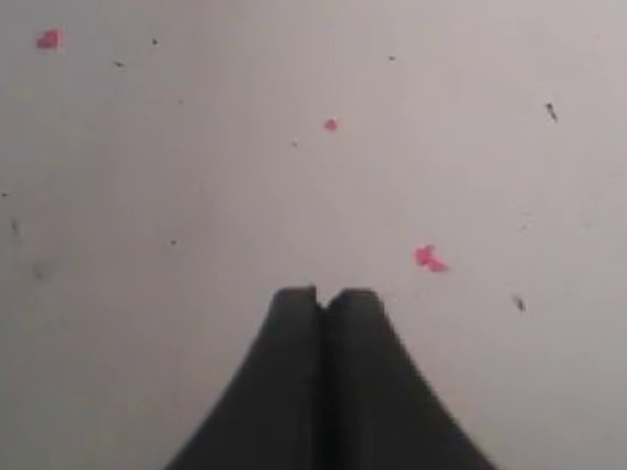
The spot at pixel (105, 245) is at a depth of 266mm.
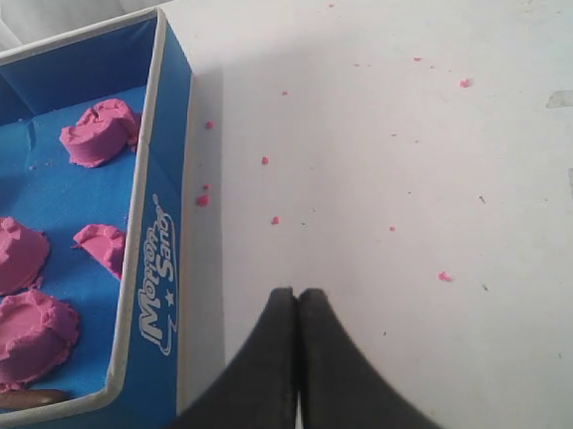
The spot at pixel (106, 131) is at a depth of 501mm.
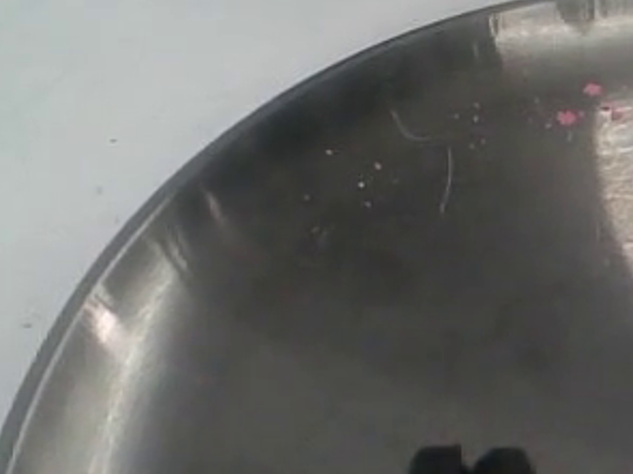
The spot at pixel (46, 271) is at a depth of 230mm.
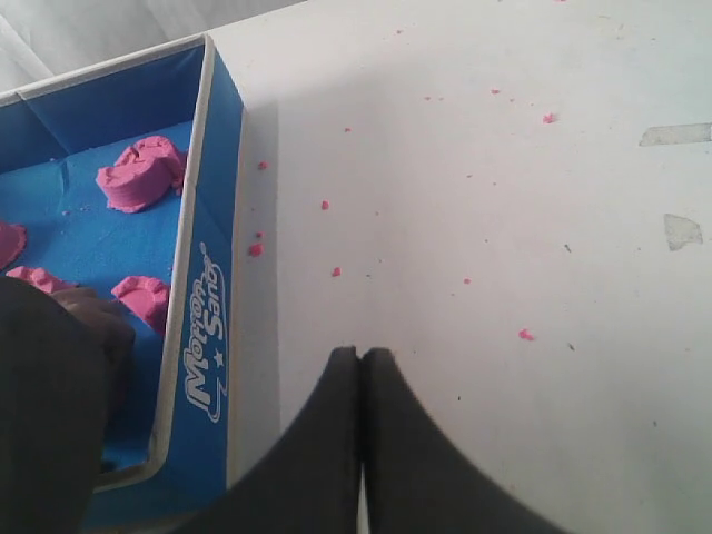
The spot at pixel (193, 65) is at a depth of 522mm.
